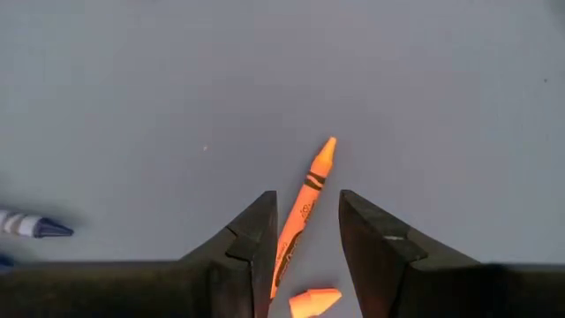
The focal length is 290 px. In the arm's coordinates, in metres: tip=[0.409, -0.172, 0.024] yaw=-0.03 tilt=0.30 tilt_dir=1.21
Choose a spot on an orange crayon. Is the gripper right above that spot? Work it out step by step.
Orange crayon: pixel (304, 210)
Spot straight below the gripper: (300, 194)
Offset right in the picture ≈ 0.002 m
Offset up in the picture ≈ -0.008 m
Picture right, in the arm's axes = (cos(yaw), sin(yaw)) = (cos(-0.03), sin(-0.03)) = (1.000, -0.030)
Picture up, in the arm's axes = (-sin(yaw), cos(yaw)) = (0.030, 1.000)
Move = offset right × picture right + offset up × picture up = 0.002 × (1.000, -0.030) + (-0.008) × (0.030, 1.000) = (0.002, -0.008) m
Goal = tip + move = (0.409, -0.172) + (0.002, -0.008) = (0.411, -0.180) m
Length of the move = √(0.002² + (-0.008)²) = 0.008 m
Lined up (within 0.02 m)? 0.008 < 0.02, so yes
